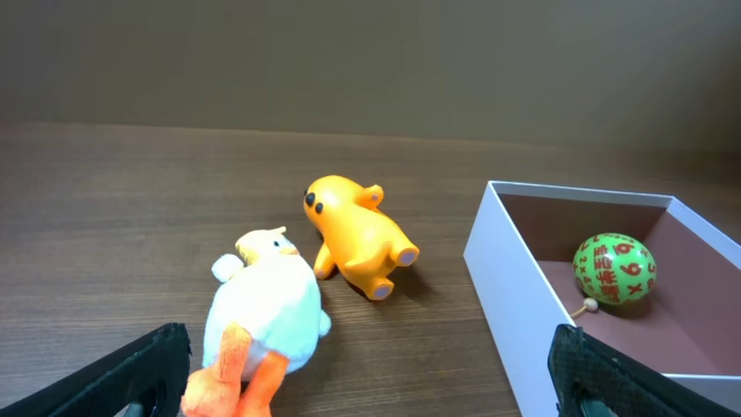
- Where in 3D space is the orange toy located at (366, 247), relative to the camera? Use the camera axes x right, y down, z forward and give the answer in mm.
= (-4, 31, 306)
- Please report the offset of the green ball from the fingertips as a signed x, y, z triple in mm along the camera axes x right, y down, z forward.
= (211, 15, 228)
